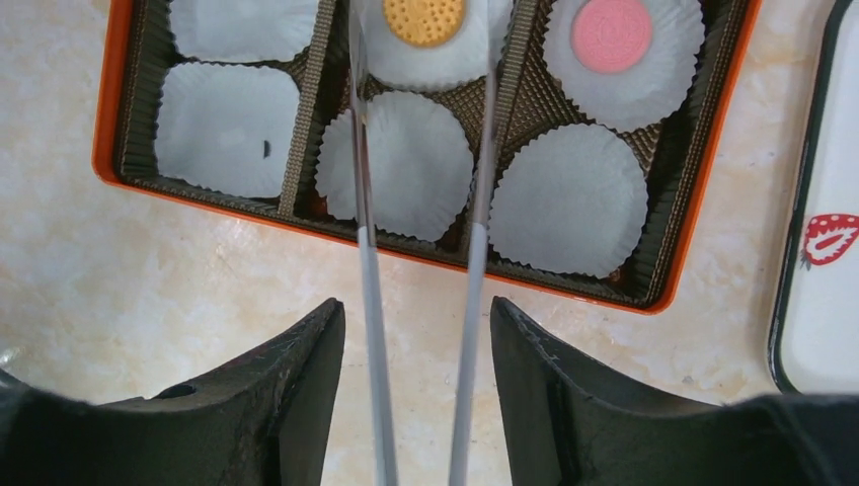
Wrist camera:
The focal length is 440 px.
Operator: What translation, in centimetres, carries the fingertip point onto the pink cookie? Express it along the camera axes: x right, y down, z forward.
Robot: (11.1, -14.7, 10.5)
